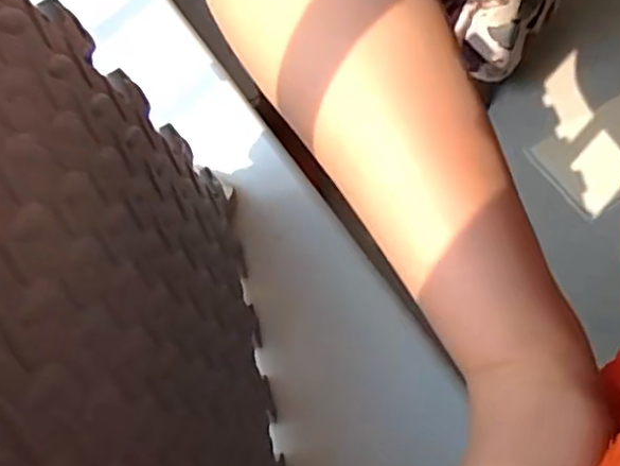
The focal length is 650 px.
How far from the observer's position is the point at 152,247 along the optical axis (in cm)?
33.8

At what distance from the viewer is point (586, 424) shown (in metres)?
0.19

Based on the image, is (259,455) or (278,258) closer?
(259,455)

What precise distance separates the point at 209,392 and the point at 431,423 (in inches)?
7.08

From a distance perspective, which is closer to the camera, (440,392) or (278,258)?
(440,392)

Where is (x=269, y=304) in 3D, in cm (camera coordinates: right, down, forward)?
(-2.9, 5.5, 47.9)

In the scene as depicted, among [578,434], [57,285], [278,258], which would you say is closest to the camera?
[578,434]

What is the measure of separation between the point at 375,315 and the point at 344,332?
0.090 ft

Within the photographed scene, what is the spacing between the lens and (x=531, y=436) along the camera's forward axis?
0.19 metres

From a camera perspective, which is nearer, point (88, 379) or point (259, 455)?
point (88, 379)

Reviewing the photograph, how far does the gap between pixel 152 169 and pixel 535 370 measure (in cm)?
24.8

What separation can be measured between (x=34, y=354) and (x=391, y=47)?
0.542 ft

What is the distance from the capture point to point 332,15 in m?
0.25

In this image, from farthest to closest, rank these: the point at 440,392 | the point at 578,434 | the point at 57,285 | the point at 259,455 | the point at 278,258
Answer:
the point at 278,258 → the point at 440,392 → the point at 259,455 → the point at 57,285 → the point at 578,434

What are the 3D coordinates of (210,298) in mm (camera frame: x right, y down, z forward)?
(-59, 42, 392)

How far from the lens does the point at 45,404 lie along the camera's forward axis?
212 millimetres

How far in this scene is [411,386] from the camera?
0.46 meters

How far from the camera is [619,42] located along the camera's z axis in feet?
3.43

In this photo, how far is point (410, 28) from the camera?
0.25 m

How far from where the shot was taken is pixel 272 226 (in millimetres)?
511

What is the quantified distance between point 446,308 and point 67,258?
0.486ft

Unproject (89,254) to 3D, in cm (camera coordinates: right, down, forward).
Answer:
(-9.1, 1.1, 27.6)

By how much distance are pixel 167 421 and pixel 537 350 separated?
165 mm
